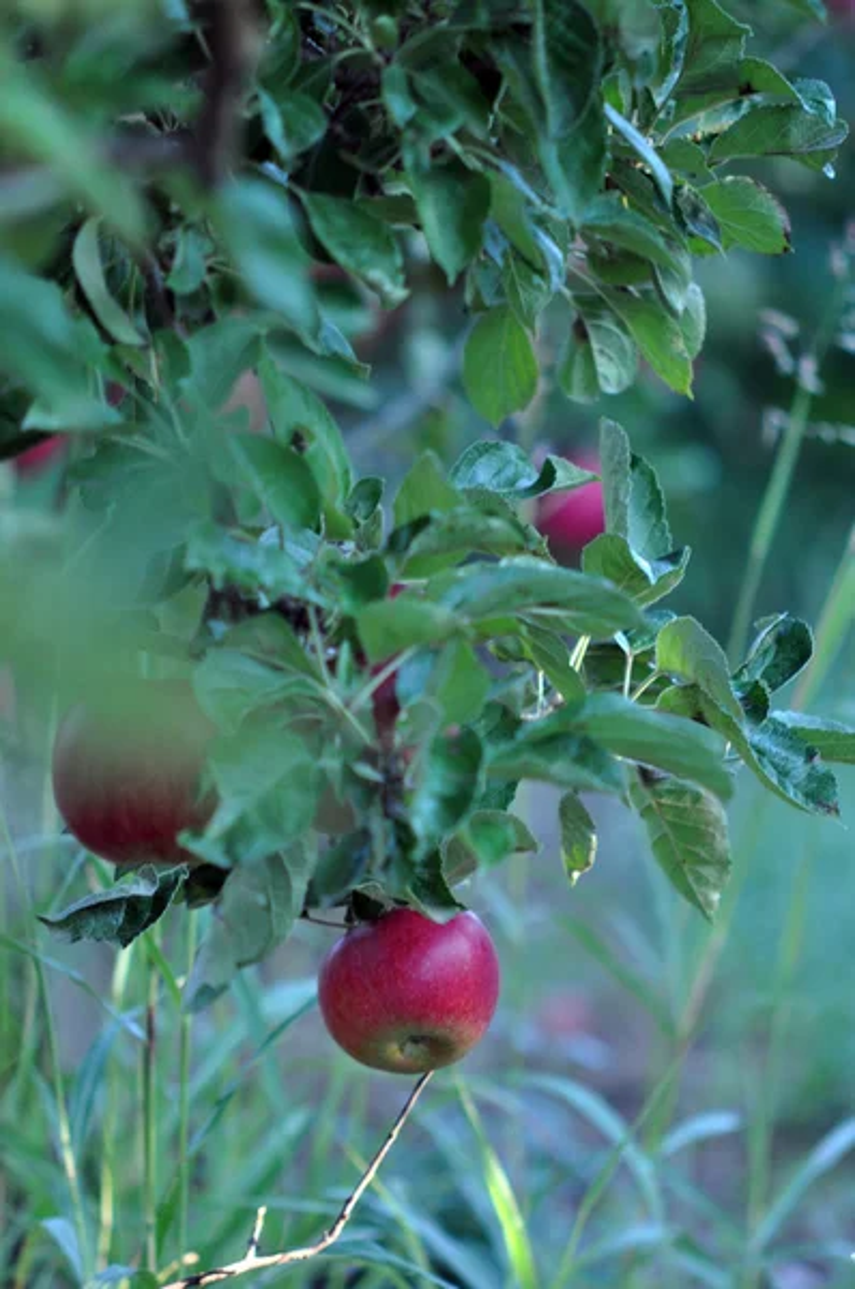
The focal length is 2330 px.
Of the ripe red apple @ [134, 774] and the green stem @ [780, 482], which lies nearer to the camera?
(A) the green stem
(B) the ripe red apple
(B)
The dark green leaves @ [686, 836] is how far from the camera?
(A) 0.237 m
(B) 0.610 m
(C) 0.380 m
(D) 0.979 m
(D)
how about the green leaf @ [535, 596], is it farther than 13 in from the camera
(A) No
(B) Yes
(B)
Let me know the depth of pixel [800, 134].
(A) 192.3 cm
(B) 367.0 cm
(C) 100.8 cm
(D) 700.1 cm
(C)
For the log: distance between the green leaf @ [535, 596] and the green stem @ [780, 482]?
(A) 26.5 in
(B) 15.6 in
(A)
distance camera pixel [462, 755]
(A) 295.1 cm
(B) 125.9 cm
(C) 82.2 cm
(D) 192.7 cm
(C)
